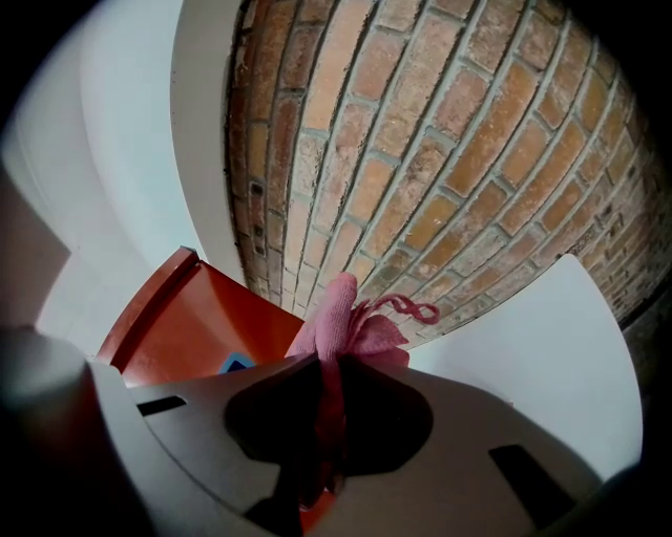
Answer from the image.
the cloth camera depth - 105 mm
